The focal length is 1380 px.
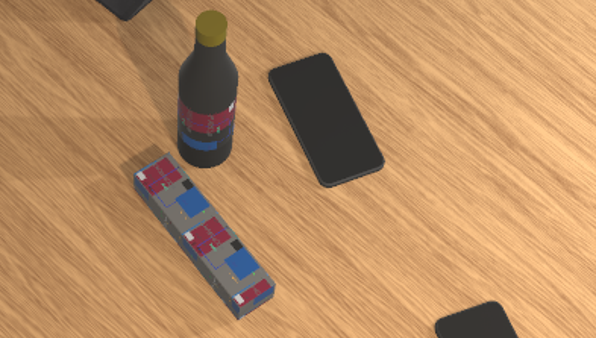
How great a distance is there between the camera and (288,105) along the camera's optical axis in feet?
4.975

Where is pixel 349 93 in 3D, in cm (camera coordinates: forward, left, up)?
(153.1, -5.6, 8.3)

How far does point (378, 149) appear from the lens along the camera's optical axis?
150.0 centimetres

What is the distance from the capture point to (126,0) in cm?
156.0

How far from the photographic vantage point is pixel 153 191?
142.1 centimetres

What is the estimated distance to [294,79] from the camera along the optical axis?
5.029 feet

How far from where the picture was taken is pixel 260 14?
5.184 feet

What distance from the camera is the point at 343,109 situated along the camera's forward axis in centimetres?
152.0

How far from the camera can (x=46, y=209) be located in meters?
1.440

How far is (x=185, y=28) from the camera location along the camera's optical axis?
1563 mm
